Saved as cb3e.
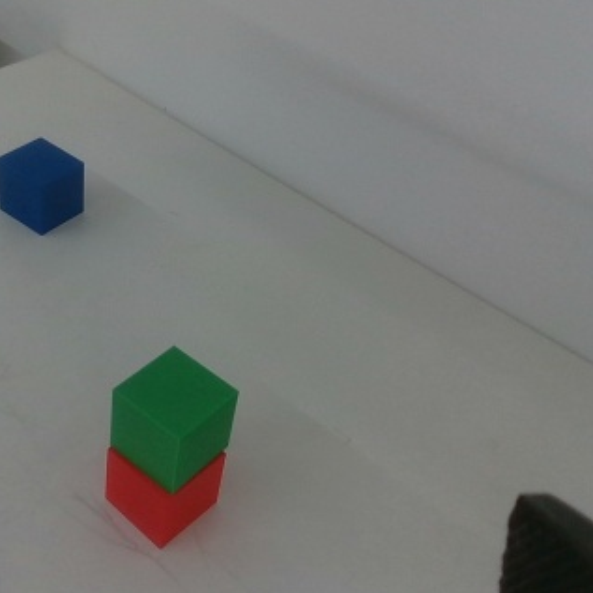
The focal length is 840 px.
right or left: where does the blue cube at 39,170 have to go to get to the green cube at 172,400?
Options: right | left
right
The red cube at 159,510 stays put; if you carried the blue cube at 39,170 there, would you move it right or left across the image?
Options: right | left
right
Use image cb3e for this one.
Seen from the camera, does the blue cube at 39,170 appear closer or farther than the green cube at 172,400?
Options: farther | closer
farther
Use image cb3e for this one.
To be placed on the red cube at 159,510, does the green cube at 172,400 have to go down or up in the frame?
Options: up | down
down
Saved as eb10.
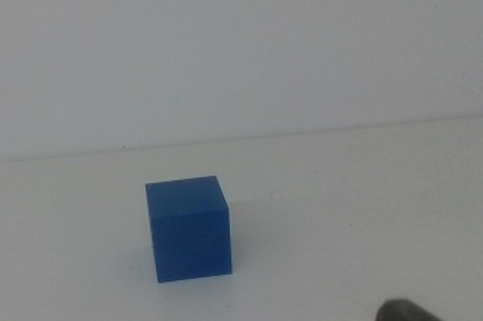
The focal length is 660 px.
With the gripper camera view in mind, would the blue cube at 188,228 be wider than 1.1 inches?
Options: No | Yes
Yes
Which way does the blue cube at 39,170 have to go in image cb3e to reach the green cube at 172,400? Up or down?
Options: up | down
down
